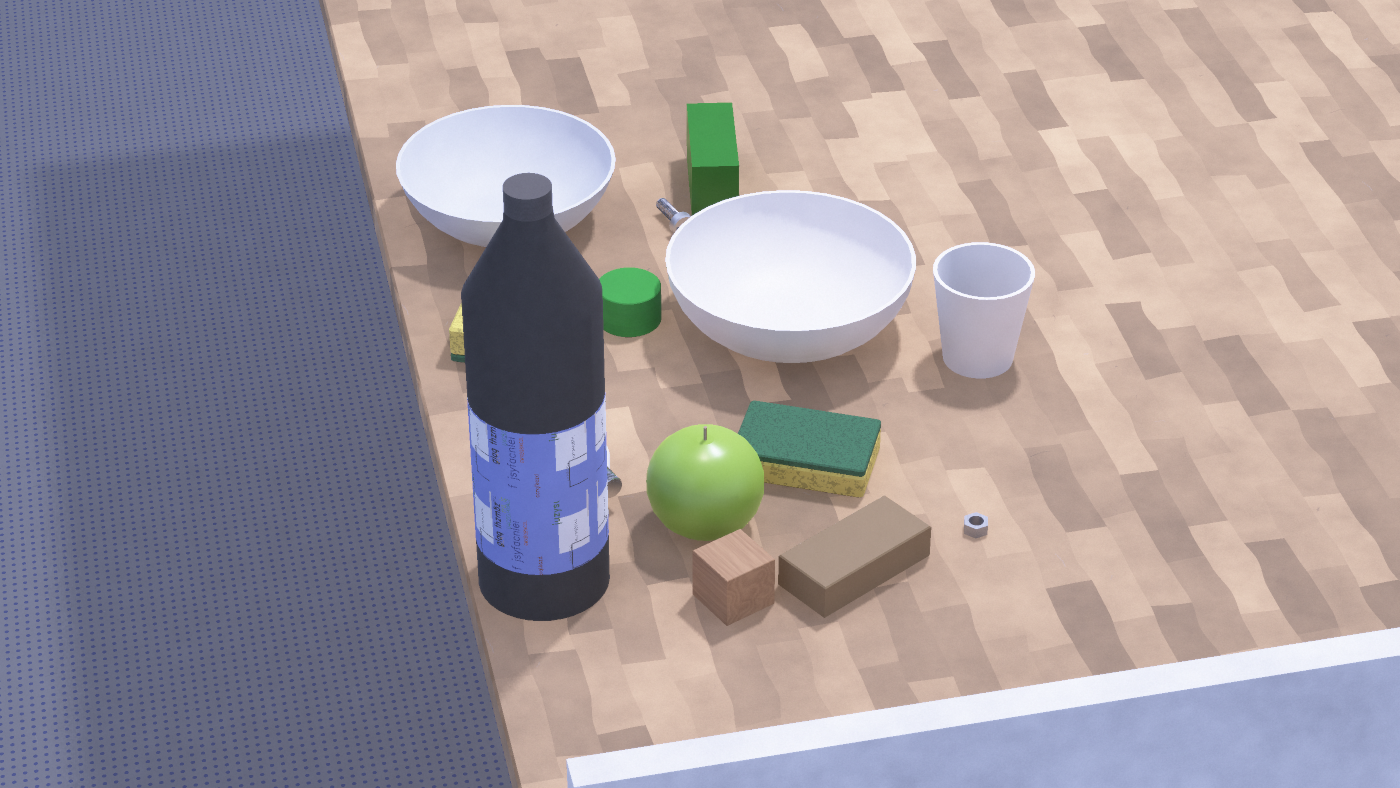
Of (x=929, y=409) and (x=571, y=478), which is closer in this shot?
(x=571, y=478)

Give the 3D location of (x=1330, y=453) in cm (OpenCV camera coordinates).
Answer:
(44.6, 4.2, 203.3)

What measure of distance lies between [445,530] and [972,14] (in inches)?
34.42

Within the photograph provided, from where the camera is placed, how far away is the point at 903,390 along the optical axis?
209.3 cm

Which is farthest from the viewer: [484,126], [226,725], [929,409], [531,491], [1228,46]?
[226,725]

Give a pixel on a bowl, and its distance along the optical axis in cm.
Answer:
(494,149), 231.2 cm

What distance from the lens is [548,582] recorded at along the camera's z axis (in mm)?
1870

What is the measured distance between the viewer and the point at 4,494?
3108 millimetres

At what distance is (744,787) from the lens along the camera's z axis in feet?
4.655

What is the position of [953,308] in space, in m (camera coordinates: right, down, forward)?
(0.182, -0.062, 2.067)

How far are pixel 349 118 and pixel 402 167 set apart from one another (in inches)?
8.08

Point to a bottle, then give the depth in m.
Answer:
(536,413), 1.787 m

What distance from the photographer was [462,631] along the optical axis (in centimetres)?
292.9

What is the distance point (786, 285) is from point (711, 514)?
1.075 feet

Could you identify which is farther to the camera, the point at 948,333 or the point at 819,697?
the point at 948,333

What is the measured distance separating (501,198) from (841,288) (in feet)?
0.975

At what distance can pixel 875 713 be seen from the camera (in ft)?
4.705

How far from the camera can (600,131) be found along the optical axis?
7.471 feet

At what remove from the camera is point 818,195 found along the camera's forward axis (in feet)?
7.185
